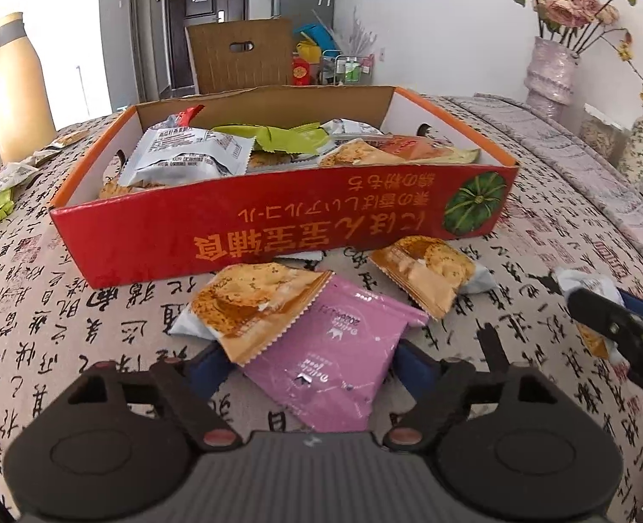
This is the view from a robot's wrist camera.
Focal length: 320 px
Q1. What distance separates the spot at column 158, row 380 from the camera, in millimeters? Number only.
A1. 79

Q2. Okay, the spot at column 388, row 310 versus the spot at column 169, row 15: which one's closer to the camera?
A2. spot at column 388, row 310

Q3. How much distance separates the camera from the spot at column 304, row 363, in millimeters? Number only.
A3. 131

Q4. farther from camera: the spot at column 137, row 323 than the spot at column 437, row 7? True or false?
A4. False

